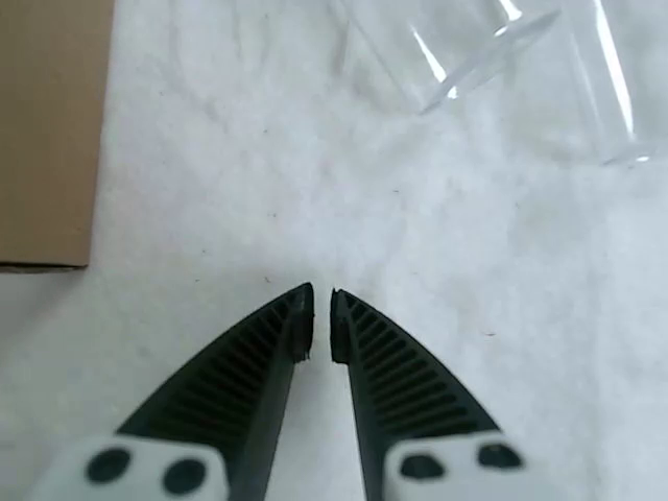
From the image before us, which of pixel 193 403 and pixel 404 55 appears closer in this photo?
pixel 193 403

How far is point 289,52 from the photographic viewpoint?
182mm

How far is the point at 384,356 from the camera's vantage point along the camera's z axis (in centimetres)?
11.0

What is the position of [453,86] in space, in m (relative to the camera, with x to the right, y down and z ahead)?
(0.044, -0.065, 0.187)

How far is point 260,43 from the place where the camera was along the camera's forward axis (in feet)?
0.60

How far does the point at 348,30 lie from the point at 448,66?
42mm

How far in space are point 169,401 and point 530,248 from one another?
0.14 metres

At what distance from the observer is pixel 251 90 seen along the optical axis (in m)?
0.18

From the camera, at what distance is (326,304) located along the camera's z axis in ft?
0.57

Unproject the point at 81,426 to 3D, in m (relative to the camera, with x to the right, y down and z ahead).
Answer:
(-0.091, 0.062, 0.165)

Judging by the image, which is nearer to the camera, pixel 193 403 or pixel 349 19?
pixel 193 403

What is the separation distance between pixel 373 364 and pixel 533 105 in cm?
13.6

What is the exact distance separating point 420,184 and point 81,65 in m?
0.13

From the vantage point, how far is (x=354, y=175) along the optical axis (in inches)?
7.09

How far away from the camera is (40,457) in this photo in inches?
6.46

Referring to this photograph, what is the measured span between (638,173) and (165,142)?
0.18m

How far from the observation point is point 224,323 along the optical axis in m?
0.17

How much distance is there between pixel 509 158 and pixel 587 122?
0.03 meters

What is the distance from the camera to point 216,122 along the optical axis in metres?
0.18

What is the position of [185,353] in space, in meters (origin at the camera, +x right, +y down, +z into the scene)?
(-0.056, 0.037, 0.169)
